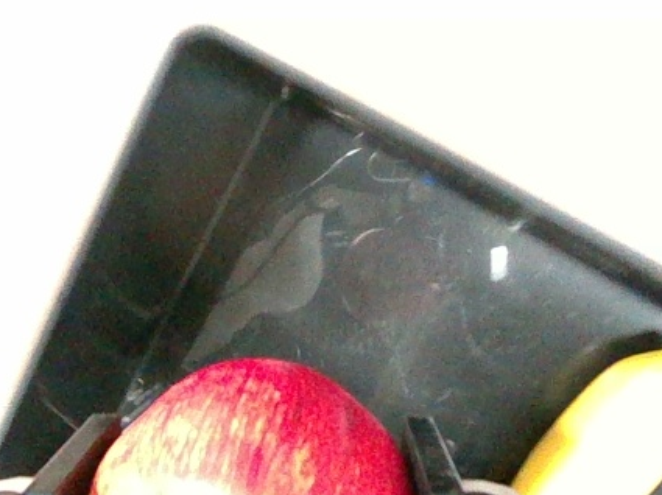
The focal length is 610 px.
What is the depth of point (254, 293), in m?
0.297
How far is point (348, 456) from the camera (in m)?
0.113
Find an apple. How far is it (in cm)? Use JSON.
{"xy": [256, 484], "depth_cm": 10.5}
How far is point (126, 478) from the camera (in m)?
0.112
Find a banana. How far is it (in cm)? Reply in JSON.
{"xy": [633, 422], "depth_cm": 22.4}
